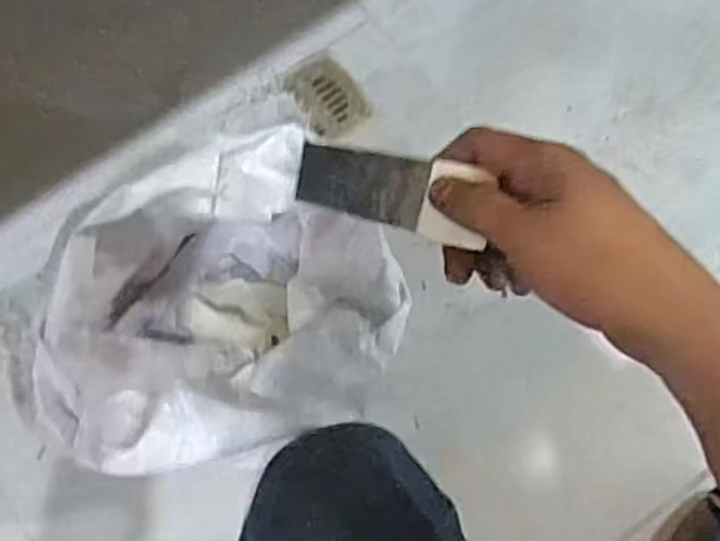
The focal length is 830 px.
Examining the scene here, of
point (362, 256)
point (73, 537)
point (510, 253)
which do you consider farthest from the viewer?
point (73, 537)

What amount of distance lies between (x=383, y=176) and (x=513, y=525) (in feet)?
1.656

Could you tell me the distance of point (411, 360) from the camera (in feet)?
2.740

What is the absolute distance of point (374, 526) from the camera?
0.556 meters

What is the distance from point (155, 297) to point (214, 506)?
209 mm

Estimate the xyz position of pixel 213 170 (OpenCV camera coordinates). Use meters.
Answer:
(-0.101, -0.070, 0.578)

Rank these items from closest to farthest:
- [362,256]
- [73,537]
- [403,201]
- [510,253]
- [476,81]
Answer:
[510,253] < [403,201] < [362,256] < [73,537] < [476,81]

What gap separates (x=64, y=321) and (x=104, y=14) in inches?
19.30

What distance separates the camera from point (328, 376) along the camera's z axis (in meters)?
0.673

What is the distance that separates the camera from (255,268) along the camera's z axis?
2.623 ft

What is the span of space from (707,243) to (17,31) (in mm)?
759

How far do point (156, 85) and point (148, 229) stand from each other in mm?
326

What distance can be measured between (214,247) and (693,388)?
529mm

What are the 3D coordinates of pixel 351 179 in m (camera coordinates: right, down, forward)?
(-0.004, -0.046, 0.415)

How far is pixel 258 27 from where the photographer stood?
981mm

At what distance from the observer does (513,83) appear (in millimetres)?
916

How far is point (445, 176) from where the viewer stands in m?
0.401

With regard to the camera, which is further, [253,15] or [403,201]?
[253,15]

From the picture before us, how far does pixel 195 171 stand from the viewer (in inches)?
22.70

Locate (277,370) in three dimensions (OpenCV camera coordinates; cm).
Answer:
(-6.9, 8.4, 69.5)

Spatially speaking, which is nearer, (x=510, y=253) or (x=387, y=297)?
(x=510, y=253)

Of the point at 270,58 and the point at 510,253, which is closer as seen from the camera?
the point at 510,253

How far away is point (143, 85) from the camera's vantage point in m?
0.972
